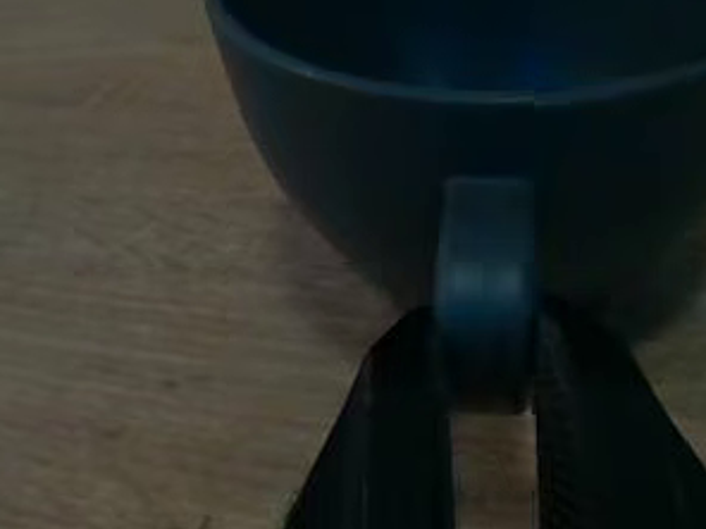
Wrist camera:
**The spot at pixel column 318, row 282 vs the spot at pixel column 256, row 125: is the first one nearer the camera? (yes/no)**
no

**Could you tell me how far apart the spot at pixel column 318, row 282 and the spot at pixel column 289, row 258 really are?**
0.011m

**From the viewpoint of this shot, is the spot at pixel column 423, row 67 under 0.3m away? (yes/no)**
yes

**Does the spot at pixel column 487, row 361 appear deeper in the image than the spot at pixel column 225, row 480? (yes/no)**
no

